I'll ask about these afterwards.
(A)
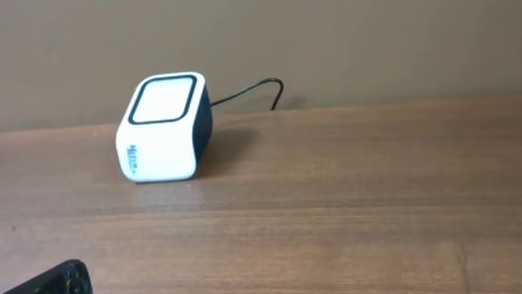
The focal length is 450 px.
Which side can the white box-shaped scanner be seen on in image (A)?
left
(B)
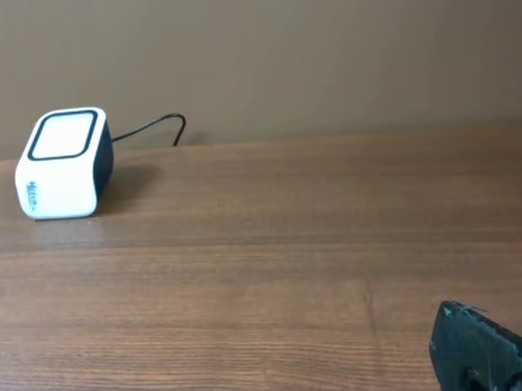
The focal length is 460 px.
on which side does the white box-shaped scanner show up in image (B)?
left
